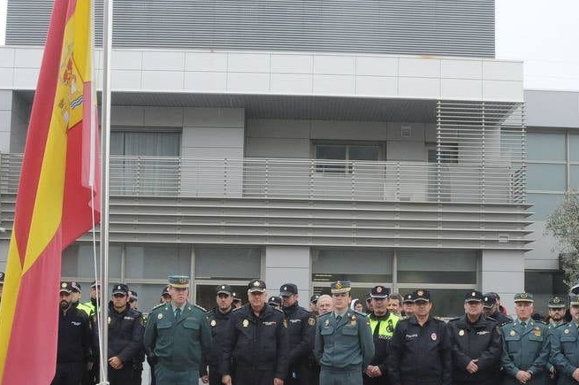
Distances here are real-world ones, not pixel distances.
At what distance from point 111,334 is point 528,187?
603 inches

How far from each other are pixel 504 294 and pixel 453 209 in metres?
2.41

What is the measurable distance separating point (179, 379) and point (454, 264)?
12.8 m

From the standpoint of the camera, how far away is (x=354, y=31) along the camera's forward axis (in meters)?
22.8

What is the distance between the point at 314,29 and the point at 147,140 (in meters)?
5.34

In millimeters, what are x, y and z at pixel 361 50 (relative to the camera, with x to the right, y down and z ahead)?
(1966, -3811, 22639)

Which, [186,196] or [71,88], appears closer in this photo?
[71,88]

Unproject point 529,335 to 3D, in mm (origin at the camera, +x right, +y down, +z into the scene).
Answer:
(2614, 1553, 8826)

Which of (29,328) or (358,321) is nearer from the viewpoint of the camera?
(29,328)

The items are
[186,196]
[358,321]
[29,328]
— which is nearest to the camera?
[29,328]

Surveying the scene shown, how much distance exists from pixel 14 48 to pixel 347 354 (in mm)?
15579

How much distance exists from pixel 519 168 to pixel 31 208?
16.9 meters

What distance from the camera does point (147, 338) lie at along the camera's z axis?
9090 millimetres

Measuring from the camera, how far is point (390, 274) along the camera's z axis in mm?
20375

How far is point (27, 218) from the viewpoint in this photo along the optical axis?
564cm

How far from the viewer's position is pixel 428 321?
8755 mm

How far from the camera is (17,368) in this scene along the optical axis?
526 centimetres

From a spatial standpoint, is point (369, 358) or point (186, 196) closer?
point (369, 358)

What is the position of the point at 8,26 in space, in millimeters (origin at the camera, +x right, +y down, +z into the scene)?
(-7409, -4344, 23051)

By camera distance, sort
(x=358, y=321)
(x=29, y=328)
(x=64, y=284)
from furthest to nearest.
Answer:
(x=64, y=284)
(x=358, y=321)
(x=29, y=328)

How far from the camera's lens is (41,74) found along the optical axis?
5.88 m

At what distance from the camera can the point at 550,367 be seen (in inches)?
349

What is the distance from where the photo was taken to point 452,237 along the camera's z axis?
1999 cm
